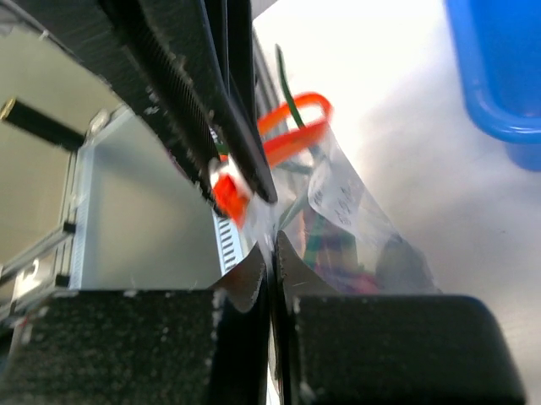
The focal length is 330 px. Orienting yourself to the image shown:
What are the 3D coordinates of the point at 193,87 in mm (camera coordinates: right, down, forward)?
(-21, -30, 85)

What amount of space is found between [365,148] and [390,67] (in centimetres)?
12.1

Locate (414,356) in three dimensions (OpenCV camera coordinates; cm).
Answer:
(1.3, 1.4, 3.1)

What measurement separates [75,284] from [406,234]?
60.8 cm

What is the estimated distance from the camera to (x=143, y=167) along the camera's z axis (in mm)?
664

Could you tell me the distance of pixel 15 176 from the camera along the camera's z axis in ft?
4.541

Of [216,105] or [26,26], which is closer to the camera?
[216,105]

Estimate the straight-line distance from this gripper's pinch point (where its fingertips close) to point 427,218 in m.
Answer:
0.247

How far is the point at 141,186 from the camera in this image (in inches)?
25.30

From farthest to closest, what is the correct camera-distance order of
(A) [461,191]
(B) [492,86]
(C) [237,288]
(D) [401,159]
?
(D) [401,159], (A) [461,191], (B) [492,86], (C) [237,288]

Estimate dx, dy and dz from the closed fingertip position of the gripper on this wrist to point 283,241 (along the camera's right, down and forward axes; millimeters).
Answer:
(5, -2, -19)

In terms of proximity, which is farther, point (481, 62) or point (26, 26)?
point (26, 26)

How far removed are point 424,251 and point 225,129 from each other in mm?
295

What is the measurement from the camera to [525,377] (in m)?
0.256

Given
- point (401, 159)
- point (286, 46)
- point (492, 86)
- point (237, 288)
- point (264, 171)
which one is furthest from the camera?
point (286, 46)

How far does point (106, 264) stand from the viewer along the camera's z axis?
1.987 feet

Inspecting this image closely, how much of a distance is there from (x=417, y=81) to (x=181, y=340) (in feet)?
1.470

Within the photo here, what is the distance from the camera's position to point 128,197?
2.142 ft

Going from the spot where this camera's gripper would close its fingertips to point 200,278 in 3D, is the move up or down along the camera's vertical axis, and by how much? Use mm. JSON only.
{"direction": "down", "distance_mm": 89}

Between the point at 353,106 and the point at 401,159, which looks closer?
the point at 401,159

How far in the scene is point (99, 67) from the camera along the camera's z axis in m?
0.080

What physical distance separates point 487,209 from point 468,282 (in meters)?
0.072

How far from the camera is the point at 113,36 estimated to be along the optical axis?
7.7 cm

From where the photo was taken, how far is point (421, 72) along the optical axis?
40.7 centimetres

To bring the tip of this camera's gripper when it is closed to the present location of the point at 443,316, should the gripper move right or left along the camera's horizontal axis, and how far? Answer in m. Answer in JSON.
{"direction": "right", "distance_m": 0.018}

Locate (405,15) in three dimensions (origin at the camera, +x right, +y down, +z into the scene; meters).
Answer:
(0.182, -0.262, 0.453)

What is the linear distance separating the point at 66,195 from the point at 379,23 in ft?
2.528
